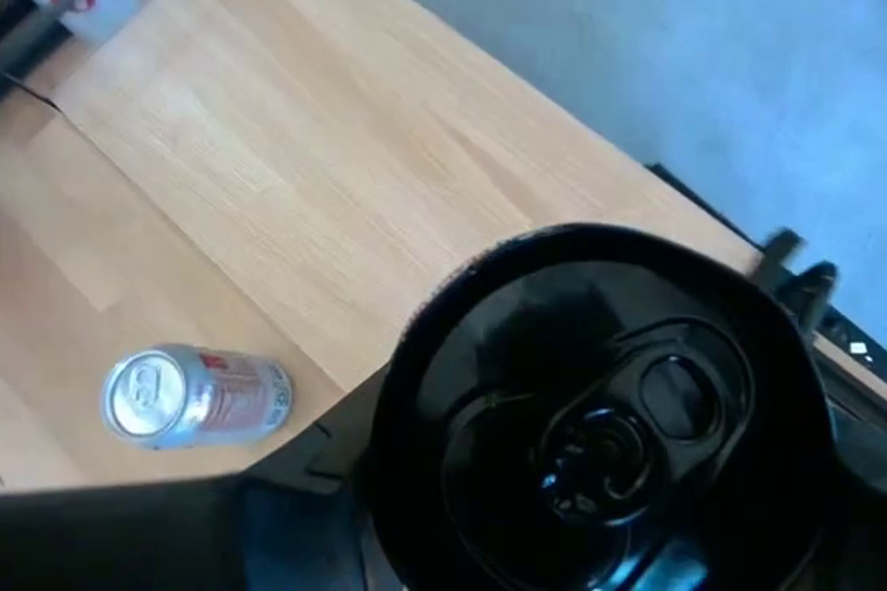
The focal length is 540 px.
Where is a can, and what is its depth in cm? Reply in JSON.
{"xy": [189, 396], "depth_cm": 31.2}
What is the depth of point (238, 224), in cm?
46.8
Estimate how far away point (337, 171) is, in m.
0.47
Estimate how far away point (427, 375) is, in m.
0.08
